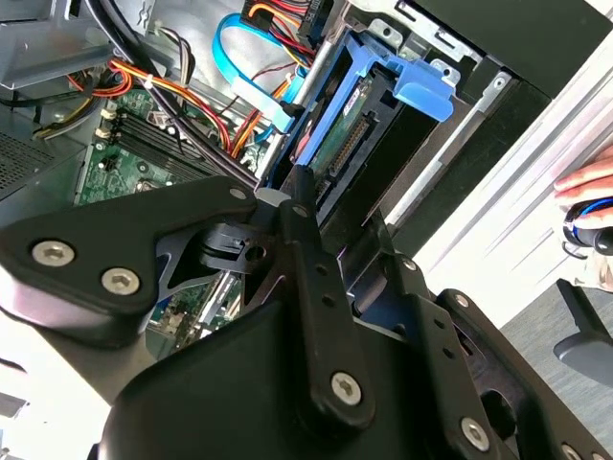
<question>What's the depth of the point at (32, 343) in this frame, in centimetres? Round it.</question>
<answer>approximately 6 centimetres</answer>
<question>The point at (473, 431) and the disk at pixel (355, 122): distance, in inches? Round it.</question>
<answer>approximately 4 inches</answer>
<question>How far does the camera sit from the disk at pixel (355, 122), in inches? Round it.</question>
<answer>approximately 5 inches</answer>
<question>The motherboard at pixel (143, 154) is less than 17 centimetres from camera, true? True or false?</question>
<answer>false</answer>
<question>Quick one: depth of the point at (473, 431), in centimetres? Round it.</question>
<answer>approximately 7 centimetres</answer>
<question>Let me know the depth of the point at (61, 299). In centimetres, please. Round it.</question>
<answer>approximately 6 centimetres</answer>
